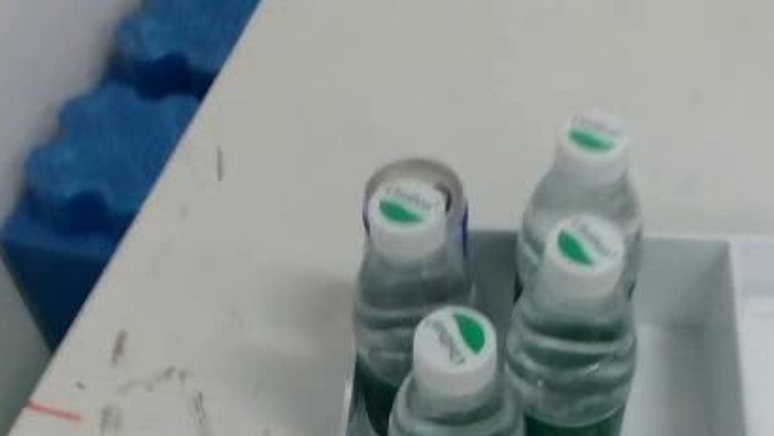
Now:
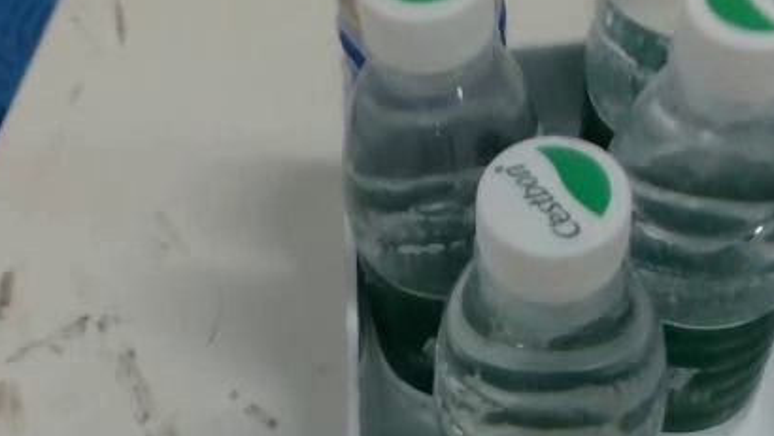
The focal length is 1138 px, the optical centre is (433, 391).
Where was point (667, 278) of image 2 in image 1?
[538, 391]
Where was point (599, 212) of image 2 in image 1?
[476, 351]
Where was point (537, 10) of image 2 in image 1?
[515, 192]
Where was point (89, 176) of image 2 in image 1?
[186, 272]
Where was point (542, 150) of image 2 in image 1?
[452, 314]
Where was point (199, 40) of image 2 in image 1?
[274, 184]
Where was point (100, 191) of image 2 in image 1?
[192, 283]
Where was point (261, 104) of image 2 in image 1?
[311, 235]
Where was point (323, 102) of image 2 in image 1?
[355, 239]
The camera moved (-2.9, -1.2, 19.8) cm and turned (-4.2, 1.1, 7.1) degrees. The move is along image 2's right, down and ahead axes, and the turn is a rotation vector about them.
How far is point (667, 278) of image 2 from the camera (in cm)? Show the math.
Match in image 1: (538, 391)
Lens distortion: small
Without the rotation = (538, 391) rotated by (4.2, -1.1, -7.1) degrees = (510, 296)
Shift in x = 510 − 667 = -157 px
Pixels from centre = 510 − 433 = 77 px
Depth = (focal length × move right − pixels from centre × move ahead) ÷ shift = (1138 × (-2.9) − 77 × 19.8) ÷ (-157) = (-3300.2 − 1524.6) ÷ (-157) = -4824.8 ÷ (-157) = 30.7 cm
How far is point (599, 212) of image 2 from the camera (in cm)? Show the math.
Match in image 1: (476, 351)
Lens distortion: small
Without the rotation = (476, 351) rotated by (4.2, -1.1, -7.1) degrees = (444, 264)
Shift in x = 444 − 599 = -155 px
Pixels from centre = 444 − 433 = 11 px
Depth = (focal length × move right − pixels from centre × move ahead) ÷ shift = (1138 × (-2.9) − 11 × 19.8) ÷ (-155) = (-3300.2 − 217.8) ÷ (-155) = -3518 ÷ (-155) = 22.7 cm
